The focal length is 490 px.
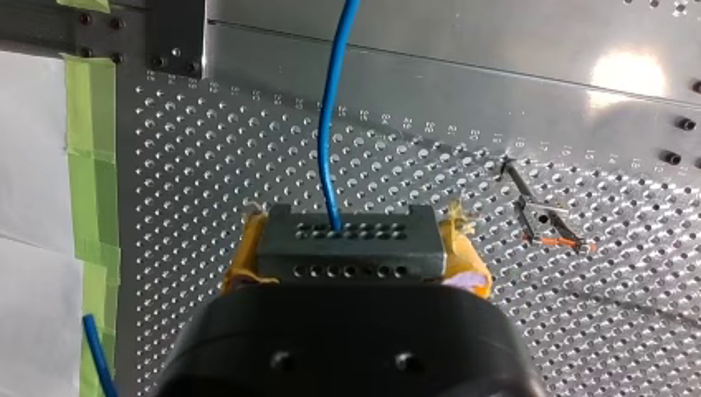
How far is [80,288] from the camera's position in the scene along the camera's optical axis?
554mm

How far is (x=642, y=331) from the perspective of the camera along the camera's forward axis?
0.485 meters

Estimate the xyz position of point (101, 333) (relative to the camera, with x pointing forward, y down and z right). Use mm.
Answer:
(572, 148, -284)

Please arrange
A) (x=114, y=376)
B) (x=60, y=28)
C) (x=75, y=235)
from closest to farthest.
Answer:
(x=60, y=28)
(x=75, y=235)
(x=114, y=376)

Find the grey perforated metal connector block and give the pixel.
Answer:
(352, 248)

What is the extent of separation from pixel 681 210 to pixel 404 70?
0.904 ft

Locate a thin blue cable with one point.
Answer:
(326, 124)

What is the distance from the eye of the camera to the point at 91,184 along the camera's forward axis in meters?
0.505

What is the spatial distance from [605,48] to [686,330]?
285mm

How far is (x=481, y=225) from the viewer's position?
0.468 meters

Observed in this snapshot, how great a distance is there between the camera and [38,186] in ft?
1.689

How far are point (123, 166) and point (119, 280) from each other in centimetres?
13.3

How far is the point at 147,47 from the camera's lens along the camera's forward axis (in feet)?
1.462

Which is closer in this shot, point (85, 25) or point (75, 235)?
point (85, 25)

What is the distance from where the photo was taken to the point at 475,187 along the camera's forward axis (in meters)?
0.456

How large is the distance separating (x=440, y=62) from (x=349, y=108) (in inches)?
3.46

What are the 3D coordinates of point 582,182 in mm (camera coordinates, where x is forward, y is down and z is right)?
(444, -20, 209)

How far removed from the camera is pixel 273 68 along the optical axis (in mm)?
442

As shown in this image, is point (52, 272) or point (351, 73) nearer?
point (351, 73)
